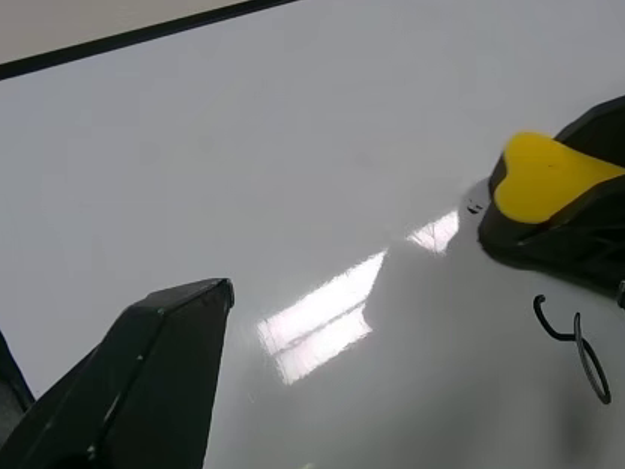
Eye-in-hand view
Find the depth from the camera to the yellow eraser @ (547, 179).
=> 15.9cm
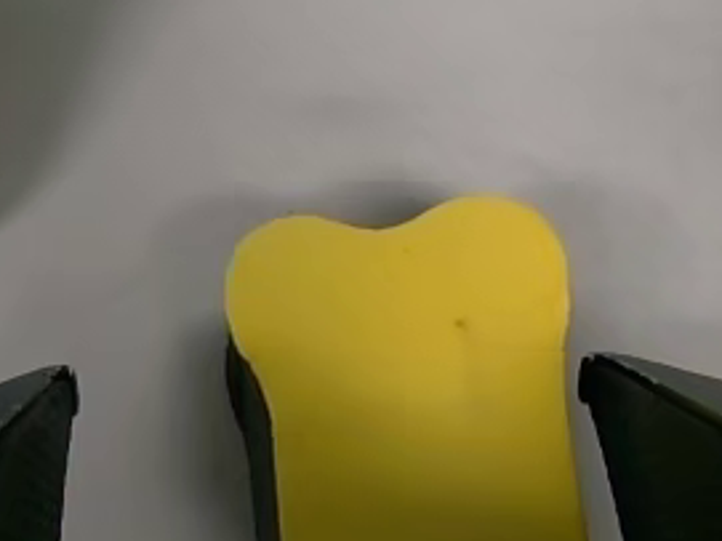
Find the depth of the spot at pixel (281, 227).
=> 10.7cm
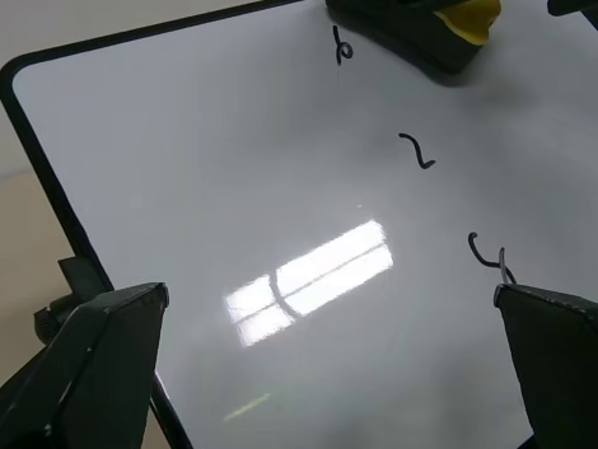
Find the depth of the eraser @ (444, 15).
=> 20.2cm
